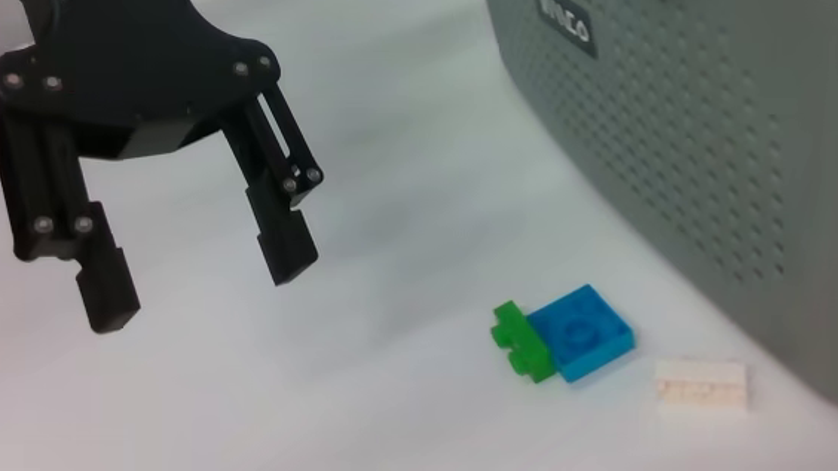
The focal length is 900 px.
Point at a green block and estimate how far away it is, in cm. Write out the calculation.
Pixel: (523, 339)
Opposite edges: (496, 307), (544, 379)
Size in the image = √((544 - 496)² + (379 - 307)²) = 87 px
Physical size ≈ 3.5 cm
Depth = focal length · physical size / size in the image = 900 · 3.5 / 87 = 36.2 cm
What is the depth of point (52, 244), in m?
0.26
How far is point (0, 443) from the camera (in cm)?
40.1
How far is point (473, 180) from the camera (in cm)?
46.0
